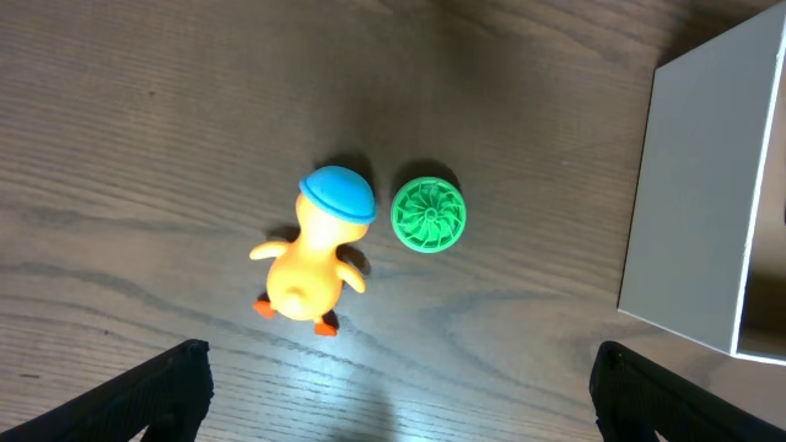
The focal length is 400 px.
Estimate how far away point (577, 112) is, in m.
0.299
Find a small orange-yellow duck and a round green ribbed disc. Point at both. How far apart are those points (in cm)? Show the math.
Small orange-yellow duck: at (310, 274), depth: about 25.4 cm
Round green ribbed disc: at (430, 208), depth: about 26.9 cm
Gap across the image: about 8.9 cm
Depth gap = 26.9 - 25.4 = 1.5 cm
Distance = sqrt(gap across the image^2 + depth gap^2) = sqrt(8.9^2 + 1.5^2) = 9.0 cm
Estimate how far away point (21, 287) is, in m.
0.287
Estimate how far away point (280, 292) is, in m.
0.251
